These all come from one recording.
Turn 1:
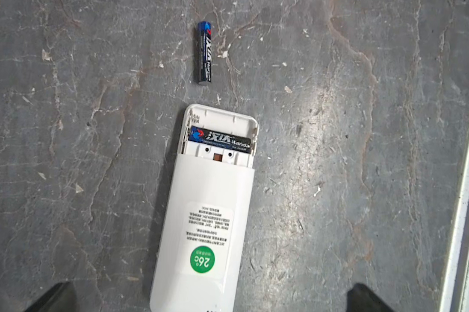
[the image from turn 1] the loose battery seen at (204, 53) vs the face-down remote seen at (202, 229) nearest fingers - The face-down remote
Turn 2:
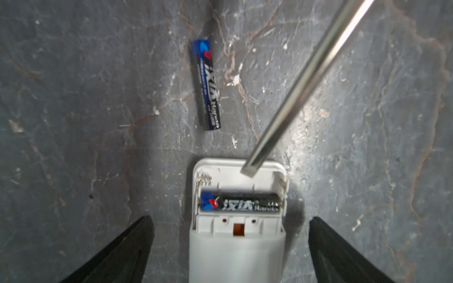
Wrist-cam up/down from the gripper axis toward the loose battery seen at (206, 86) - Up
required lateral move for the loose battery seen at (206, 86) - Left
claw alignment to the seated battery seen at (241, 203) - Right by 0.8 cm and up by 2.0 cm
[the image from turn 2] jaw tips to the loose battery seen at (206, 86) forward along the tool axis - 2.1 cm
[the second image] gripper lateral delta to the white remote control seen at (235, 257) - Right by 0.4 cm
